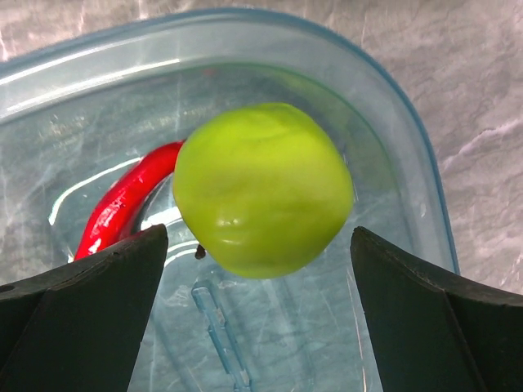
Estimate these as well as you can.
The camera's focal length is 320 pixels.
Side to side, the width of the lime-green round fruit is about 7.2 centimetres.
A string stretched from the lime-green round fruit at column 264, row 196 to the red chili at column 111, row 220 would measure 9.7 centimetres.
